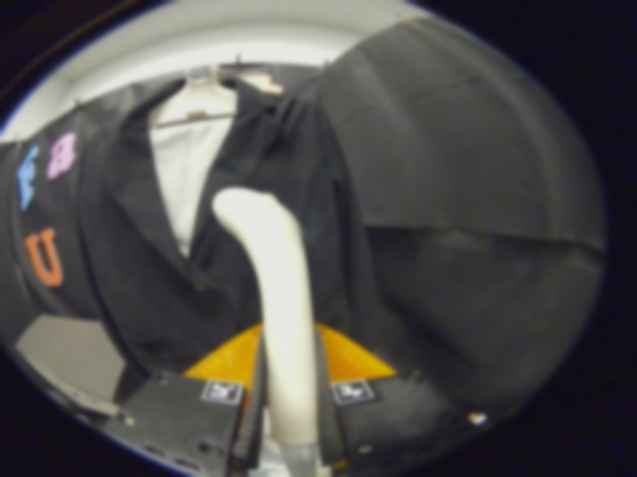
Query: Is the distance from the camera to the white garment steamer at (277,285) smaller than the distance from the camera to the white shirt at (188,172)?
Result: yes
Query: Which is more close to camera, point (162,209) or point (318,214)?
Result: For point (162,209) versus point (318,214), closer to the camera is point (162,209).
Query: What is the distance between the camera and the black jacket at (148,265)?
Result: Seen from the camera, the black jacket at (148,265) lies at a depth of 16.9cm.
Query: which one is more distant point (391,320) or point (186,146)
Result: Of point (391,320) and point (186,146), the one sitting further away is point (391,320).
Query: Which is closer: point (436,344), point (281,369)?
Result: Of point (281,369) and point (436,344), the one nearer the lens is point (281,369).
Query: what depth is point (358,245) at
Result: The z-distance from the camera to point (358,245) is 27.2cm.
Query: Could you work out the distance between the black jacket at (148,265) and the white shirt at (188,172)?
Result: The Euclidean distance from the black jacket at (148,265) to the white shirt at (188,172) measures 11.9cm.
